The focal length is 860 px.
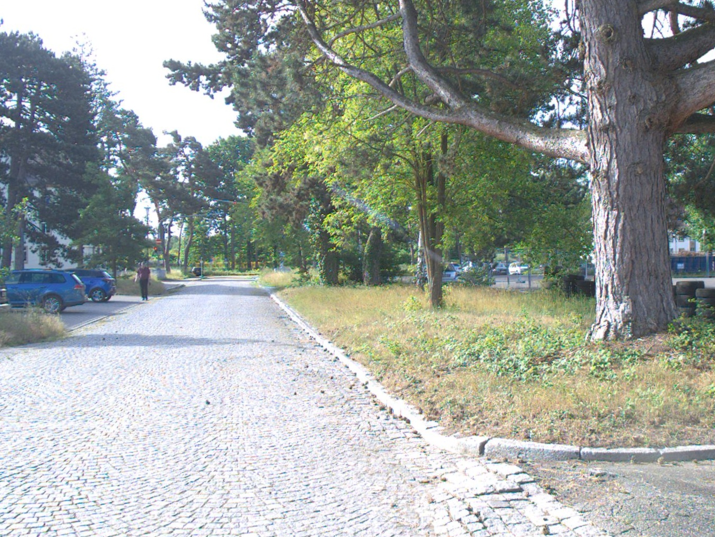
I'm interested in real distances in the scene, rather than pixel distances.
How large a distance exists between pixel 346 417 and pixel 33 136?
5377 centimetres

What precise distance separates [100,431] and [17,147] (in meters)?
51.9

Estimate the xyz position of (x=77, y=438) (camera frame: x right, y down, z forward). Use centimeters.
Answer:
(-254, 147, 804)

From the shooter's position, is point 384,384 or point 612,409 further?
point 384,384

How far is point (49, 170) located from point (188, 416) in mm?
52956

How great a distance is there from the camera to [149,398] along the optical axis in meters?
10.3

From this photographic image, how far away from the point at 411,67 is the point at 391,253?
3110cm

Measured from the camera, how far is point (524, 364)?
9.35m

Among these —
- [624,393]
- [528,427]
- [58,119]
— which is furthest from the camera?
[58,119]

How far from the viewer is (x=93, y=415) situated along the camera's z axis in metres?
9.30

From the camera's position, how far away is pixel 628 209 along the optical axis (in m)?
10.1

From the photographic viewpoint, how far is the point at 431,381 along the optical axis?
990 cm

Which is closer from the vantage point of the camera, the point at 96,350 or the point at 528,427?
the point at 528,427

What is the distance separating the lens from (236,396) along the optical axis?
409 inches

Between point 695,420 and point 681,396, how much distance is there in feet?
1.54

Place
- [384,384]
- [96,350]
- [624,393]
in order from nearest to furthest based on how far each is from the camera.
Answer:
1. [624,393]
2. [384,384]
3. [96,350]

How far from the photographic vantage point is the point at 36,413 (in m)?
9.33

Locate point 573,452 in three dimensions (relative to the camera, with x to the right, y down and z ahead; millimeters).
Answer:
(1656, 1345, 6466)

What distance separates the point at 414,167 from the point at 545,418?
1482cm

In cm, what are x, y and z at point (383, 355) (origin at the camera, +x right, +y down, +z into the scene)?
(41, 127, 1317)

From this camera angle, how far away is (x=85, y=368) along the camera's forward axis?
44.1 feet

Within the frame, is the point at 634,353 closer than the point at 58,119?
Yes

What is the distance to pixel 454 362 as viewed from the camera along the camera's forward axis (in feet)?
35.7
